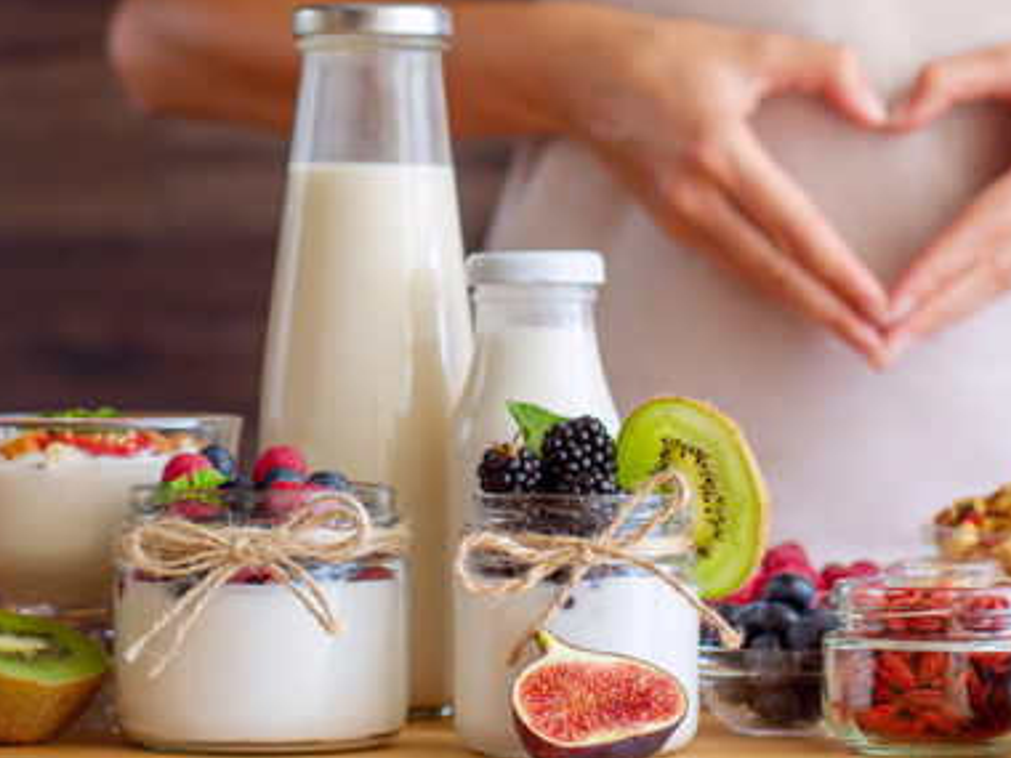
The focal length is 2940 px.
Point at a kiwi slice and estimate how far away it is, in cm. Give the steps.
Pixel: (709, 480)
Edge pixels: (653, 400), (754, 570)
Apparent span = √((754 - 653)² + (570 - 400)²) = 198 px
True span ≈ 6.1 cm
Depth = focal length · true span / apparent span = 2940 · 6.1 / 198 = 90.6 cm
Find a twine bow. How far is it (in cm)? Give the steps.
Pixel: (251, 551)
Edge pixels: (137, 567), (403, 530)
Apparent span = √((403 - 137)² + (567 - 530)²) = 269 px
True span ≈ 8.0 cm
Depth = focal length · true span / apparent span = 2940 · 8.0 / 269 = 87.4 cm
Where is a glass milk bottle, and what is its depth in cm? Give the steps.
Pixel: (373, 288)
Edge pixels: (357, 6), (416, 708)
Apparent span = √((416 - 357)² + (708 - 6)²) = 704 px
True span ≈ 23.3 cm
Depth = focal length · true span / apparent span = 2940 · 23.3 / 704 = 97.3 cm
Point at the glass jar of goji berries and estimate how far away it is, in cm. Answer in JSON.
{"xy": [924, 660], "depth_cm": 88.6}
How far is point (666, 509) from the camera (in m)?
0.87
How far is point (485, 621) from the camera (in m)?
0.88
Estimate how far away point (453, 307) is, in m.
0.98
